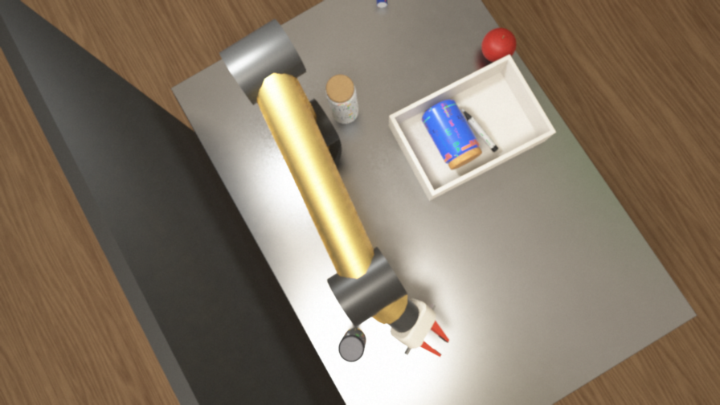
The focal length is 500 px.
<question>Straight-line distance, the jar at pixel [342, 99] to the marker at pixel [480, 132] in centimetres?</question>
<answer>roughly 32.7 centimetres</answer>
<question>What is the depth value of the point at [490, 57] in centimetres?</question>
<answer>roughly 113.0 centimetres</answer>
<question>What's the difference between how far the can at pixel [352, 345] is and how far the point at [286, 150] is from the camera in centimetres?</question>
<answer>roughly 15.6 centimetres</answer>
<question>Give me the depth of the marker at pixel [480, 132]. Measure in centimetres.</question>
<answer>roughly 111.3 centimetres</answer>
